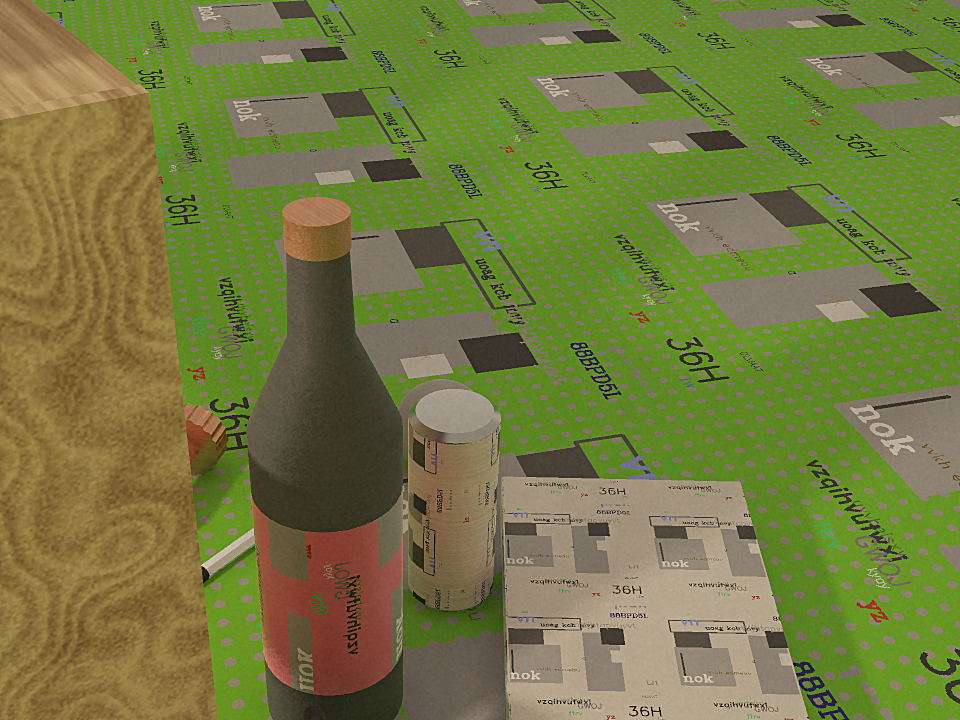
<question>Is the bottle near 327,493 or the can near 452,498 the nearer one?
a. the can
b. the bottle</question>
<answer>b</answer>
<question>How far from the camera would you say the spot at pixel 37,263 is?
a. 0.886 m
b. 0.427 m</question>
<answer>b</answer>
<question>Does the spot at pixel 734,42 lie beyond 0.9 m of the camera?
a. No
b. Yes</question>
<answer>b</answer>
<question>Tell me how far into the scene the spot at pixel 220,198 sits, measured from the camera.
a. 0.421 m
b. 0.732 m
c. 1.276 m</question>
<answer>c</answer>
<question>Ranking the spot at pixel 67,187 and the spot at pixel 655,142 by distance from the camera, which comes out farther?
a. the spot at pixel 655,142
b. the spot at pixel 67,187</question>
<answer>a</answer>
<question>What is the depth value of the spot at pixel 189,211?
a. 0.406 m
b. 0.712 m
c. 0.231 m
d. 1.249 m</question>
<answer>d</answer>
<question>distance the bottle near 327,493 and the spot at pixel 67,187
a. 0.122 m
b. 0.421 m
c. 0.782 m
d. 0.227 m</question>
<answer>d</answer>
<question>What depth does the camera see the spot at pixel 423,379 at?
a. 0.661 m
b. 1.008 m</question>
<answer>b</answer>
